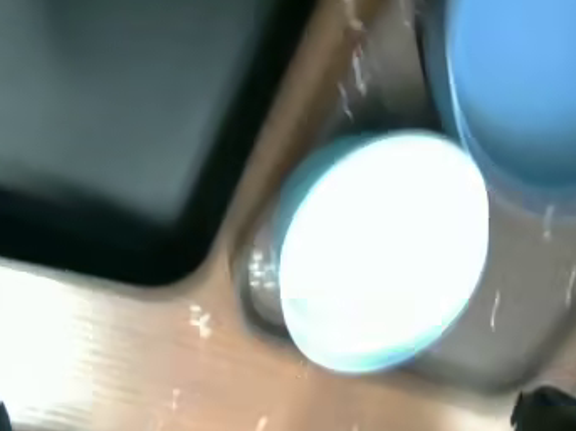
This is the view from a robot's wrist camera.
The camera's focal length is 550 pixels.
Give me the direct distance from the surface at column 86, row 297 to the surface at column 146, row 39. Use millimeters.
131 mm
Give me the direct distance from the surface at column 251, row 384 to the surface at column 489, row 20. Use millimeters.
252 mm
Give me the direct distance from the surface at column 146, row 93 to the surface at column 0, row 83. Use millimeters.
60 mm
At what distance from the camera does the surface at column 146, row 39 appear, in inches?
9.2 in
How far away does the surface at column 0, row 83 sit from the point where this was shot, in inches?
8.5 in
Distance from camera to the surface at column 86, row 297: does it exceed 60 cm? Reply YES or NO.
NO
